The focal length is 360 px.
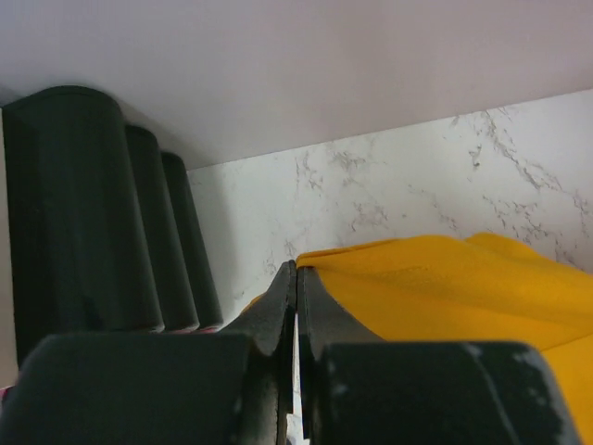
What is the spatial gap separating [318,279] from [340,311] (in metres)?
0.028

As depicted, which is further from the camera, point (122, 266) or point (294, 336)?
point (122, 266)

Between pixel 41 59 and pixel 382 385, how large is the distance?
1.026 ft

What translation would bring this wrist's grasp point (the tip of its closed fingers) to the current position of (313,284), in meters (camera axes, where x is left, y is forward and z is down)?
(-0.005, -0.036, 0.000)

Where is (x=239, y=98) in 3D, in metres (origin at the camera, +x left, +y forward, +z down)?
(0.055, 0.321, -0.111)

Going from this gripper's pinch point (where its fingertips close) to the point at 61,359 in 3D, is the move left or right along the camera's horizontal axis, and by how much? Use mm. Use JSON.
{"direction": "left", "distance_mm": 20}

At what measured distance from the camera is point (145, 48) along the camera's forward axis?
25.2 cm

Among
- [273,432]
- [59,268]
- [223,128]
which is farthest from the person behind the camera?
[223,128]

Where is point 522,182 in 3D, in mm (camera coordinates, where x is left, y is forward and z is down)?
(-229, 375, -43)

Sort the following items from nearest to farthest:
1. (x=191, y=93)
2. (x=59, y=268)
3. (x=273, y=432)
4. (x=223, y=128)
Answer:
(x=273, y=432)
(x=59, y=268)
(x=191, y=93)
(x=223, y=128)

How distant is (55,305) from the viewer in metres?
0.223

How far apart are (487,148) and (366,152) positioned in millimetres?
129

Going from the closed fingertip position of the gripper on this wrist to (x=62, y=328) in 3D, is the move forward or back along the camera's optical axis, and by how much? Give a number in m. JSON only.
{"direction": "forward", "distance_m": 0.069}

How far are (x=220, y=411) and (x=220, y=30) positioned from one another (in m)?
0.266

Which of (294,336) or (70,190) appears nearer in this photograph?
(294,336)

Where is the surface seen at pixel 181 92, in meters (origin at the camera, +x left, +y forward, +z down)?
(0.101, 0.302, -0.110)

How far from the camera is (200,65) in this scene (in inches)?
10.85

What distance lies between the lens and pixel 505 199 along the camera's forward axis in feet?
1.225

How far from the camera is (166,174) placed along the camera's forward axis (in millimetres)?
370

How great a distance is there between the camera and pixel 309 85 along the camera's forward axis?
319 mm

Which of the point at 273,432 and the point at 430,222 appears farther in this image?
the point at 430,222

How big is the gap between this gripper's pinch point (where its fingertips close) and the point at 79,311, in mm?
157

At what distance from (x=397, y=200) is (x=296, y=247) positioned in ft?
0.389

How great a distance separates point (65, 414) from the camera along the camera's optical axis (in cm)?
3.0

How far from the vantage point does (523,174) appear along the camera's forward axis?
0.376 metres

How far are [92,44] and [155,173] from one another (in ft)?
0.381

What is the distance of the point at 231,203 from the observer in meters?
0.419
